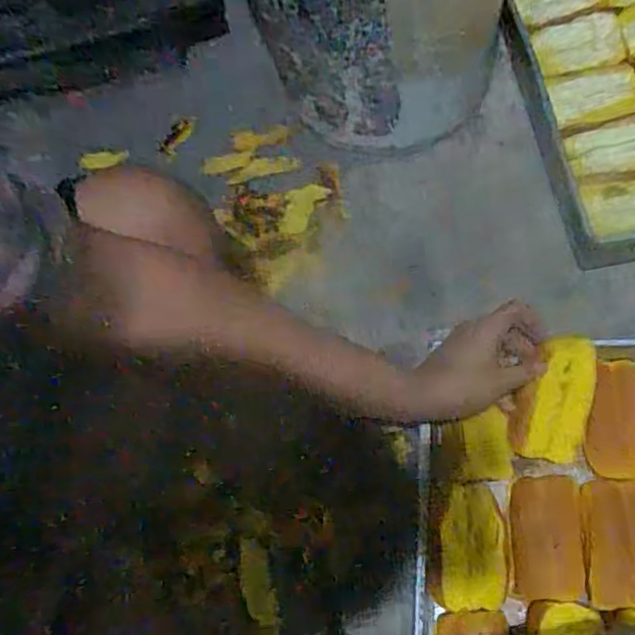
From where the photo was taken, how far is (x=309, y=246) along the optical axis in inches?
30.04

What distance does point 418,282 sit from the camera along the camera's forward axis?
0.727 metres

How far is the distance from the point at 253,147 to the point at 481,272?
308 mm

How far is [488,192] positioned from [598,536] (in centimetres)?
39.8

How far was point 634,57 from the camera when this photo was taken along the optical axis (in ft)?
2.424

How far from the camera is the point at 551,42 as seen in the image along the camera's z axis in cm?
75.6

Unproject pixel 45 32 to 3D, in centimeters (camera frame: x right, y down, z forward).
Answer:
(-28.3, -29.9, 82.6)

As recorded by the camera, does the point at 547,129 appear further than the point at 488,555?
Yes

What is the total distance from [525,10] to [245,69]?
0.338m

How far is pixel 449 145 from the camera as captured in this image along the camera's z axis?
30.39 inches

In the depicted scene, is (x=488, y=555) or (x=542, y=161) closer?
(x=488, y=555)

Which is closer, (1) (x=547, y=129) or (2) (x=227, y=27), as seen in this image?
(1) (x=547, y=129)

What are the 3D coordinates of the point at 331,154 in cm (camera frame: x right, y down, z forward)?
(2.5, -18.4, 80.4)

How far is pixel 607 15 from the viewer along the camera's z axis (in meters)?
0.758

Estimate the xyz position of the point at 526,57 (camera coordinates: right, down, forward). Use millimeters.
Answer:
(243, -288, 753)

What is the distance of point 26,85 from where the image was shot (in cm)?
85.9

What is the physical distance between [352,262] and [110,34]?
372 mm

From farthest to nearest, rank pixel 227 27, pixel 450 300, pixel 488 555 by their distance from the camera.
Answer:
pixel 227 27 > pixel 450 300 > pixel 488 555

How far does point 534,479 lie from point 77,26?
69.7 centimetres

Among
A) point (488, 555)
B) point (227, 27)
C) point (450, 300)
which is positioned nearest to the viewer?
point (488, 555)

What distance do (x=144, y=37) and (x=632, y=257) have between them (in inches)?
23.68

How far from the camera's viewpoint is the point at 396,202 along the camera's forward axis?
772 millimetres

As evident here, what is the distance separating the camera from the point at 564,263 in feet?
2.238
